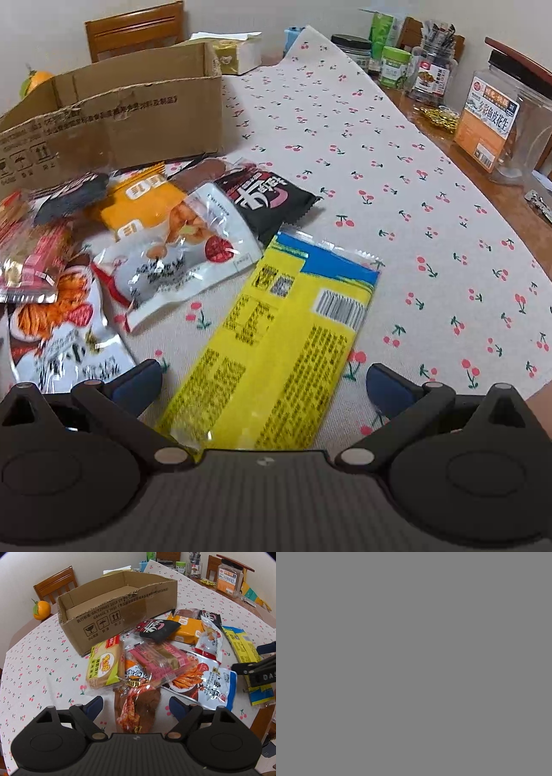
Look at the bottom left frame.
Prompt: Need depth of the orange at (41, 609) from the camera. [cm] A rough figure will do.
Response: Approximately 34 cm.

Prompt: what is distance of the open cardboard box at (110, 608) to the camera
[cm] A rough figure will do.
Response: It's roughly 19 cm from the lens.

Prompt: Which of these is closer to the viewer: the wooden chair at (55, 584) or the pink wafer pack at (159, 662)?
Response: The pink wafer pack is in front.

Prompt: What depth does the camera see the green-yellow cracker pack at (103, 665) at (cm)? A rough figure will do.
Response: It's about 17 cm away.

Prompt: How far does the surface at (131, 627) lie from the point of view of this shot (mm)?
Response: Its depth is about 244 mm.

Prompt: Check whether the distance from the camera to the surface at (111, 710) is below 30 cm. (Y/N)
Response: Y

